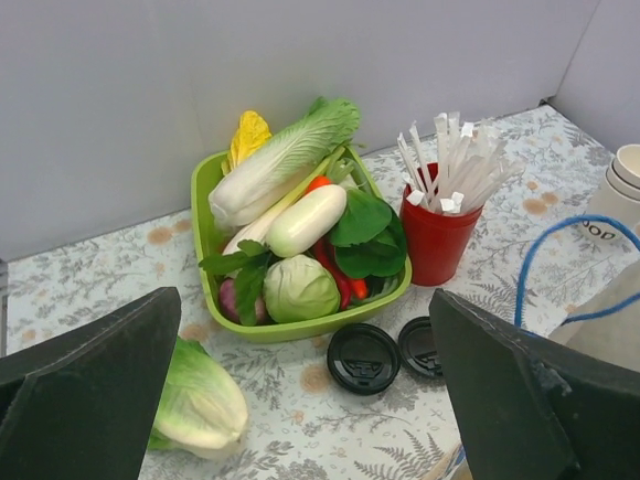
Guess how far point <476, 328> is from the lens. About 11.1 centimeters.
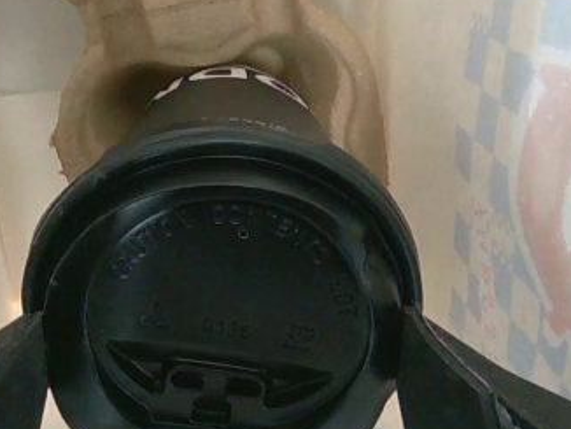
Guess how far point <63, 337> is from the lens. About 14.0 centimeters.
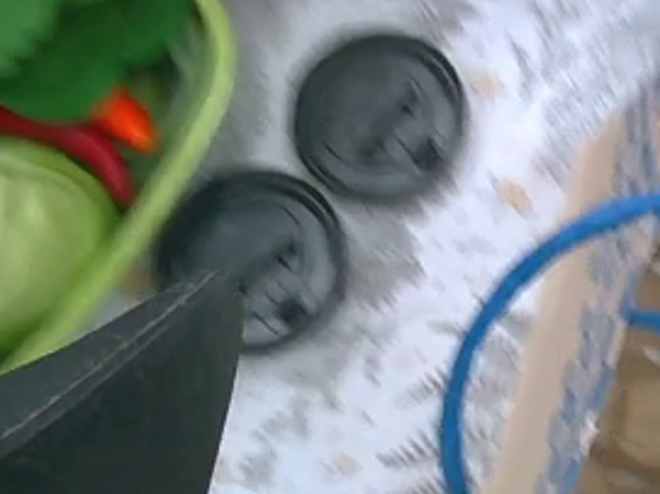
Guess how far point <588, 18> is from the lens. About 50.5 centimeters.
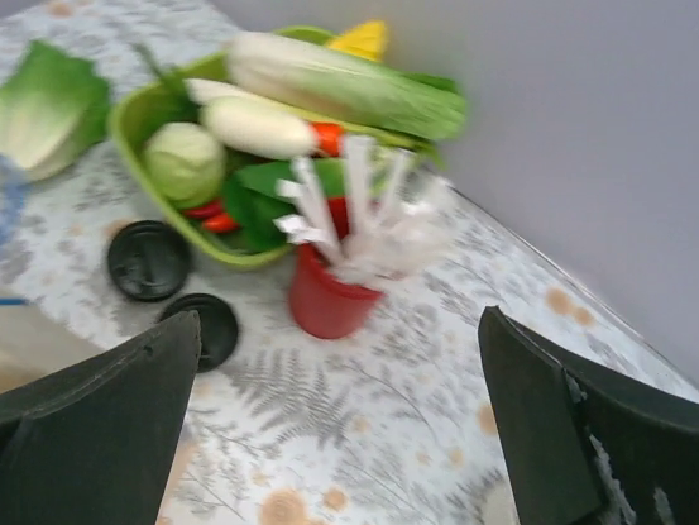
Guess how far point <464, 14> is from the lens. About 57.0 centimeters.
